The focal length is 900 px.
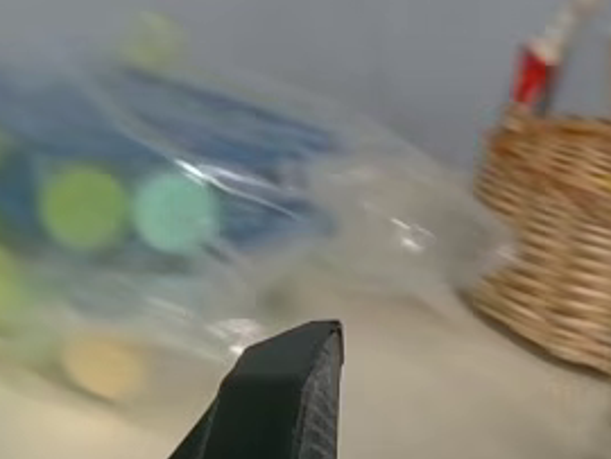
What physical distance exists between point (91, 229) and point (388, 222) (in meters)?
0.151

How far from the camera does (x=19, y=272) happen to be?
0.390m

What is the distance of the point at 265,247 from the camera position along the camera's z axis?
1.305ft

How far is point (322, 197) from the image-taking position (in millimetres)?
439

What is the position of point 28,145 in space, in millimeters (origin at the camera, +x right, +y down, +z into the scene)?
(-125, -37, 425)

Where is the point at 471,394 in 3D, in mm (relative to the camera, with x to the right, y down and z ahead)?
(88, 88, 464)

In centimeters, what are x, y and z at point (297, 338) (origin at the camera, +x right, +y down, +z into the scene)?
(-0.1, 1.2, 9.5)

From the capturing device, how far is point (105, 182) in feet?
1.306

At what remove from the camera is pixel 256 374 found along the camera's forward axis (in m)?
0.082

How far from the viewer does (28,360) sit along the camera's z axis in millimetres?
400

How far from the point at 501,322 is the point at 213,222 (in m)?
0.225

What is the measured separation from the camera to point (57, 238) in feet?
1.263

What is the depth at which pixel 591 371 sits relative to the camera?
1.677ft

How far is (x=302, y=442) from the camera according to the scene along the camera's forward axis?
2.91 inches
